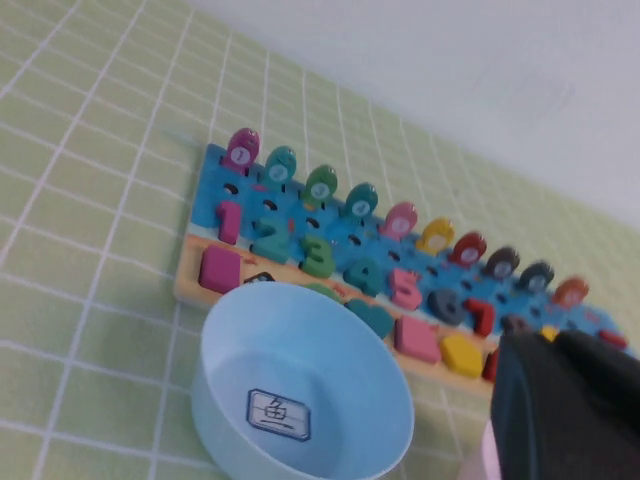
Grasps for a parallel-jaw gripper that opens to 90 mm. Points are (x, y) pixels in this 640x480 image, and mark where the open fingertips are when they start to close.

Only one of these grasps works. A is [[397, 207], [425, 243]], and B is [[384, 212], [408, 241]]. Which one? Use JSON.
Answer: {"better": "B", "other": "misses"}

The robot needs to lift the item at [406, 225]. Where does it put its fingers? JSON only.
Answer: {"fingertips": [[380, 208], [409, 245]]}

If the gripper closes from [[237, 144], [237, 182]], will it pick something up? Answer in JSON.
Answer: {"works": true}

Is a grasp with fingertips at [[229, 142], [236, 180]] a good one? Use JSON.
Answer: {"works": true}

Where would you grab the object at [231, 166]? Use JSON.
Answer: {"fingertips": [[220, 148], [238, 175]]}

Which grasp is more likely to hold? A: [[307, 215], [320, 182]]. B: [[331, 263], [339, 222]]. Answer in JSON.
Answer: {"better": "A", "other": "misses"}

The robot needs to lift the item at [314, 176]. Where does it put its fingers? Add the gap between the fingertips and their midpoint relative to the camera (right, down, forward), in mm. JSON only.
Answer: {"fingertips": [[294, 187], [330, 208]], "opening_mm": 35, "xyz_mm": [-8, -40, 500]}

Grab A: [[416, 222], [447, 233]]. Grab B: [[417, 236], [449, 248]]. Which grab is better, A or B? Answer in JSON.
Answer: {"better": "B", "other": "misses"}

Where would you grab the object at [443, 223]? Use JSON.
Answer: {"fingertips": [[413, 229], [451, 255]]}

